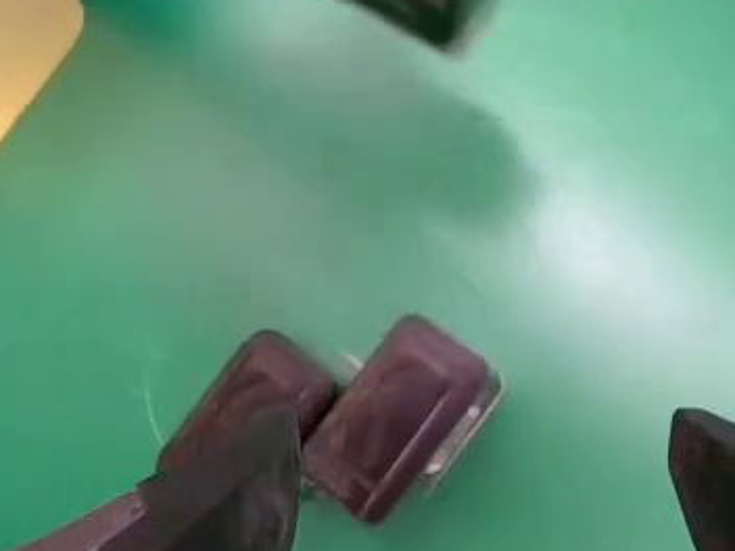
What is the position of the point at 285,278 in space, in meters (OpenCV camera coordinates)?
(-0.035, 0.002, 0.299)

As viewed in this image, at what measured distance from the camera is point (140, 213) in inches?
12.71

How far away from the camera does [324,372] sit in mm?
205

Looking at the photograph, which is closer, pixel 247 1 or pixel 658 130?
pixel 658 130

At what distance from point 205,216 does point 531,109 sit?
0.15 meters

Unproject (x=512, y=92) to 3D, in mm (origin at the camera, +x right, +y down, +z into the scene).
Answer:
(62, -78, 290)

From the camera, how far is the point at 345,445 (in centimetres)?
19.5

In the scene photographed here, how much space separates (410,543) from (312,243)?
0.433ft

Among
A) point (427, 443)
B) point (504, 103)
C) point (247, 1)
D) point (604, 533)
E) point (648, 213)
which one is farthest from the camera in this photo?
point (247, 1)

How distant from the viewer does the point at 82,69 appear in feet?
1.14

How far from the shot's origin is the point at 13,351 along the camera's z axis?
1.066 feet

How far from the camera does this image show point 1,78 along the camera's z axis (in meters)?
0.33

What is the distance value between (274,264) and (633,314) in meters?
0.15

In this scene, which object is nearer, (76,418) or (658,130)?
(658,130)

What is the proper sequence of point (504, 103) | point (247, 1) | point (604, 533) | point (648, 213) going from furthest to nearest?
point (247, 1) > point (504, 103) > point (648, 213) > point (604, 533)

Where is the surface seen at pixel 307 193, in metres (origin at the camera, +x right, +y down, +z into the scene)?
(-0.025, -0.036, 0.304)

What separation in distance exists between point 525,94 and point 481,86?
0.063 ft

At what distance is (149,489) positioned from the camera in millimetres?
76

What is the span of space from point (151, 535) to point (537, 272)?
0.748 feet

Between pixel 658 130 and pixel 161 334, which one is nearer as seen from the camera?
pixel 658 130

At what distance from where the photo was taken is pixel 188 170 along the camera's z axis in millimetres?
321

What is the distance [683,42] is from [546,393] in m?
0.16

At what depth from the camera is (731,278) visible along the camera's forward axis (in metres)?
0.25
